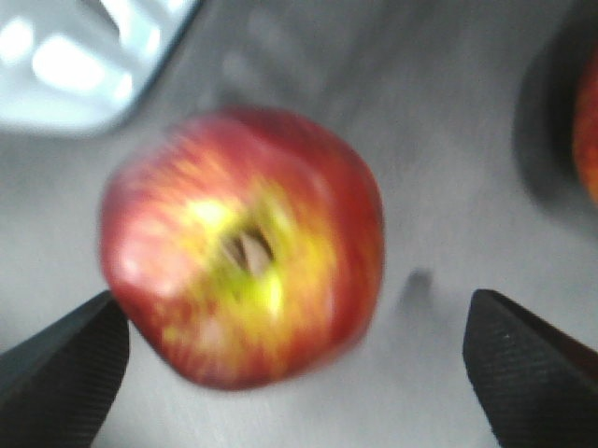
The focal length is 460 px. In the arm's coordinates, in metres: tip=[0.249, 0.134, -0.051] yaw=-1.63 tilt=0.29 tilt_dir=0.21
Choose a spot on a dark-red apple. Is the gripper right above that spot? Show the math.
Dark-red apple: pixel (243, 246)
Where the gripper would land: (296, 326)
Offset right in the picture ≈ -0.010 m
Offset up in the picture ≈ 0.024 m
Picture right, in the arm's axes = (cos(yaw), sin(yaw)) = (cos(-1.63), sin(-1.63)) = (-0.059, -0.998)
Picture up, in the arm's axes = (-sin(yaw), cos(yaw)) = (0.998, -0.059)
Move = offset right × picture right + offset up × picture up = -0.010 × (-0.059, -0.998) + 0.024 × (0.998, -0.059) = (0.025, 0.009) m
Target = tip + move = (0.249, 0.134) + (0.025, 0.009) = (0.274, 0.143) m
Distance to move = √(0.025² + 0.009²) = 0.027 m
Lined up (within 0.02 m)? 0.027 ≥ 0.02, so no
